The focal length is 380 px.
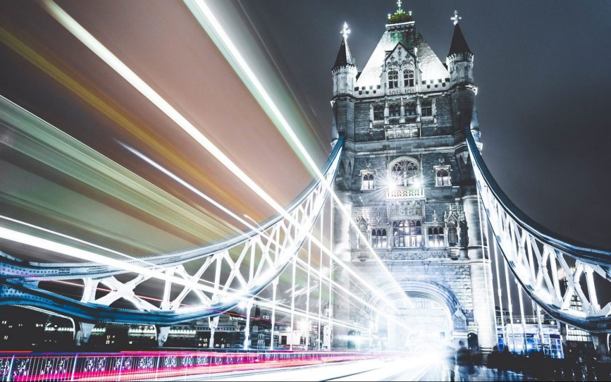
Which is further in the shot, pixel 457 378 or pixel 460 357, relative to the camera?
pixel 460 357

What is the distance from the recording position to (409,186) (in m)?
27.3

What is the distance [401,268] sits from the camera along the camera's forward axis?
2558 centimetres

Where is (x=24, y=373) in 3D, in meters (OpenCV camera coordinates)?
(-4.99, 3.25, 6.68)

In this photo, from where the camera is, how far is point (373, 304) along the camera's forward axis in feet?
83.6

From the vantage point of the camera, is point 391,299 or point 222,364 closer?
point 222,364

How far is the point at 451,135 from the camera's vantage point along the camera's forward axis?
2817cm

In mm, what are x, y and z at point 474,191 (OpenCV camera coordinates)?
(11498, 61, 25656)

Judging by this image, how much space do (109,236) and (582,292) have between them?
2229cm

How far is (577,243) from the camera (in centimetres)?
1132

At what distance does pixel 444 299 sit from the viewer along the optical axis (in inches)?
954

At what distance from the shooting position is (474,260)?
24172mm

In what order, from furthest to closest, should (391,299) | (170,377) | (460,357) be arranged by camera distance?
(391,299) → (460,357) → (170,377)

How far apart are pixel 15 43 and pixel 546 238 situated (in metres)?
20.3

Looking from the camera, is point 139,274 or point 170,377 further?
point 139,274

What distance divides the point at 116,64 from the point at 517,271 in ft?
65.7

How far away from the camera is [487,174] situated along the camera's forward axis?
2261 centimetres

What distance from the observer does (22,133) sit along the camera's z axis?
1327 cm

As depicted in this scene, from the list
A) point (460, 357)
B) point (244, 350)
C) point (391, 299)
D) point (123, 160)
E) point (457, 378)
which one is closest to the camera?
point (457, 378)

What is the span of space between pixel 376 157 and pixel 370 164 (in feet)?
2.52

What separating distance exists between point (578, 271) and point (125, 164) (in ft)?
77.2

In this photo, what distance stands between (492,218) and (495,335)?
24.8ft

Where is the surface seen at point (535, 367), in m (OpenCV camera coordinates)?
(6.96, 5.33, 11.38)
